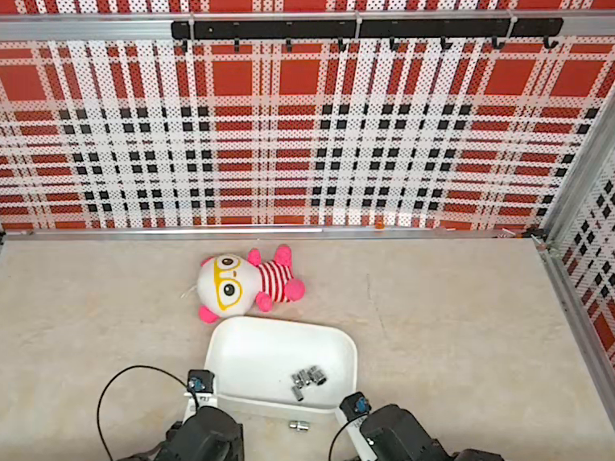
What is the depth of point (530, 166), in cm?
116.1
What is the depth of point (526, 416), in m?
0.973
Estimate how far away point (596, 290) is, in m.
1.136
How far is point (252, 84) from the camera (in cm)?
102.2
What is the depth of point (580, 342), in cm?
108.9
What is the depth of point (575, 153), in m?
1.128
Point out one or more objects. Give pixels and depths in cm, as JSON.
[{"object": "pink striped plush doll", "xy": [229, 285], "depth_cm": 105.3}, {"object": "black hook rail", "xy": [233, 31], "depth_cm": 89.8}]
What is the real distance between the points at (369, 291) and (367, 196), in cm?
22.8
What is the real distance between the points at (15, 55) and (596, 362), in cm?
114.6
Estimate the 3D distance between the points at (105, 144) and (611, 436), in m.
1.013
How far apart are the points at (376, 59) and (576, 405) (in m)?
0.669
